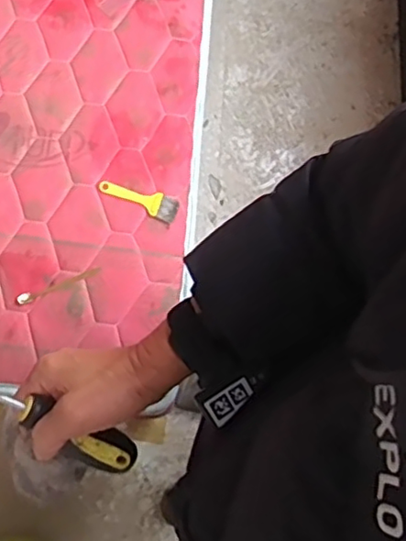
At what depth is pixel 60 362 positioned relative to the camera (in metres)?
0.47

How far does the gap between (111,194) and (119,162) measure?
2.37 inches

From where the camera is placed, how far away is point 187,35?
1.09 metres

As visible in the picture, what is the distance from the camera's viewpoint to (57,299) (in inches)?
37.70

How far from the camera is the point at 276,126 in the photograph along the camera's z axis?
5.265 feet

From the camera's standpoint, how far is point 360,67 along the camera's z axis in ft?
5.56

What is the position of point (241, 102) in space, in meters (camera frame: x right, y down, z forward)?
(0.102, -0.452, 1.591)

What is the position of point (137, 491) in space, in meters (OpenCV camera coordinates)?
(-0.150, 0.483, 1.388)

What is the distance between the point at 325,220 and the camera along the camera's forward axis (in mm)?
424

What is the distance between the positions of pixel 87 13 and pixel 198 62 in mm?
228

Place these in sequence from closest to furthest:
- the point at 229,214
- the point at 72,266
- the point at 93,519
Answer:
the point at 72,266
the point at 93,519
the point at 229,214

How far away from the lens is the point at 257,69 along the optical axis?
163.6 cm

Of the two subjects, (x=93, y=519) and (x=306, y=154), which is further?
(x=306, y=154)

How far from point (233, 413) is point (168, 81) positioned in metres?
0.75

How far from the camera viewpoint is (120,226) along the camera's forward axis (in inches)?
39.33

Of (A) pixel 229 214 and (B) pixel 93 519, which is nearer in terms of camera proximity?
(B) pixel 93 519

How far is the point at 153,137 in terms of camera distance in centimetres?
104.8

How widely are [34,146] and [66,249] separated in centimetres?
19.3

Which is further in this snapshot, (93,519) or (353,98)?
(353,98)

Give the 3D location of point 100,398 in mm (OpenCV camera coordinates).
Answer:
(-77, 93, 455)

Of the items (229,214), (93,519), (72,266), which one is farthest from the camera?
(229,214)

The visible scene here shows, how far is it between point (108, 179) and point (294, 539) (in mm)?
799

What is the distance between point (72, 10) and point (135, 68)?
6.56 inches
